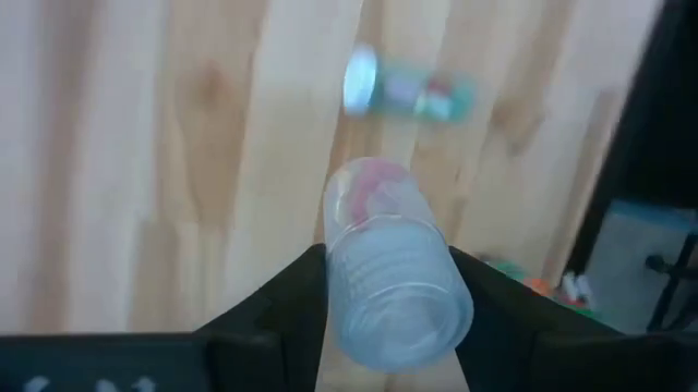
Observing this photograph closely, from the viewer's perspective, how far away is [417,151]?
0.652ft

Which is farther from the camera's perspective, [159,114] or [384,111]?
[384,111]

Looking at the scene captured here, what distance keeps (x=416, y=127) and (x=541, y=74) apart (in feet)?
0.281

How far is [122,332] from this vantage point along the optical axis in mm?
184

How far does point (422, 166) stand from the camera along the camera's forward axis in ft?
0.661

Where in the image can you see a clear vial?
(388, 277)

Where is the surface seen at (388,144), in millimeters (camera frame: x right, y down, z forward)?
(20, -30, 193)

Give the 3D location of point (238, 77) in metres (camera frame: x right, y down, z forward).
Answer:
(-0.053, -0.057, 0.165)

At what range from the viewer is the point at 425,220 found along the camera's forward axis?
9.6cm

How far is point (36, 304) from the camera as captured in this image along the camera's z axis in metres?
0.165

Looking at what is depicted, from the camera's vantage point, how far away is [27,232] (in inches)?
6.17

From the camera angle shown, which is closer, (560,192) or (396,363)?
(396,363)

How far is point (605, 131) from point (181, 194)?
26.1cm

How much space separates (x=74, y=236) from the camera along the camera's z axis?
0.162 metres

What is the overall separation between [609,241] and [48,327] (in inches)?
13.69

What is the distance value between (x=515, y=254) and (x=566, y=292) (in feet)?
0.183

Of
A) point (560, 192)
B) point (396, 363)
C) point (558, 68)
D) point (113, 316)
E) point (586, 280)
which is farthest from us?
point (586, 280)

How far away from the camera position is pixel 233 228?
181 millimetres
